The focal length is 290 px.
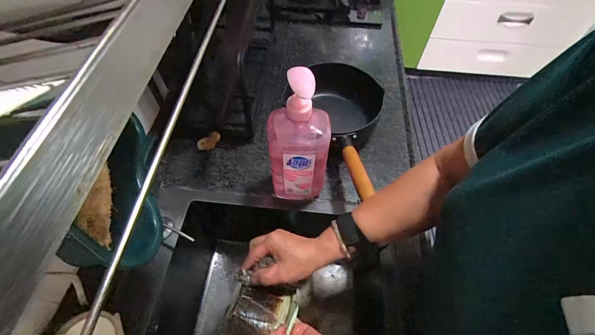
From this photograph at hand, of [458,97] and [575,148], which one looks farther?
[458,97]

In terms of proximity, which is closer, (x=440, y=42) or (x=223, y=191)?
(x=223, y=191)

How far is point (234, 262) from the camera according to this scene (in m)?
0.666

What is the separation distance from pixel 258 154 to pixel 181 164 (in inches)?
6.19

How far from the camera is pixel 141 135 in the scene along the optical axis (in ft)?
1.340

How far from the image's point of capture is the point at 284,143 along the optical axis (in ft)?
1.354

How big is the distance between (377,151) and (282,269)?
1.124 ft

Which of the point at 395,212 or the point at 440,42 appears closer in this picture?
the point at 395,212

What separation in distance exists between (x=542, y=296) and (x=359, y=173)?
263 millimetres

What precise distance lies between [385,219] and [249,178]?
29.6cm

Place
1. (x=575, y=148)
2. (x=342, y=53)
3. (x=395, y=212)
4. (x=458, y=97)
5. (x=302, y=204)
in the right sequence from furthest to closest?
(x=458, y=97) → (x=342, y=53) → (x=302, y=204) → (x=395, y=212) → (x=575, y=148)

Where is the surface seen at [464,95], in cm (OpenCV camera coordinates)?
(97.7, -41.8, 167.6)

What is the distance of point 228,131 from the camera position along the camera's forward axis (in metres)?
0.608

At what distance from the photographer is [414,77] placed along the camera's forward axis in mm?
1822

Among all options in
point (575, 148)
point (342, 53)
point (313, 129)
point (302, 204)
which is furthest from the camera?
point (342, 53)

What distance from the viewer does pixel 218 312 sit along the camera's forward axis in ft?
2.057

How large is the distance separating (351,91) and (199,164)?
1.259 ft

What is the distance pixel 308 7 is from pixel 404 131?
0.556m

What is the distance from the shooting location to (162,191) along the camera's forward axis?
559 millimetres

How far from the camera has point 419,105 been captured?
171.2 cm

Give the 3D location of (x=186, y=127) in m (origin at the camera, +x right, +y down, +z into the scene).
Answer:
(-0.230, -0.083, 0.595)

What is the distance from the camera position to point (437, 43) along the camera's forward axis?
4.939 ft

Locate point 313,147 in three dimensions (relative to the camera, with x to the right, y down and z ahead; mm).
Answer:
(22, -29, 415)
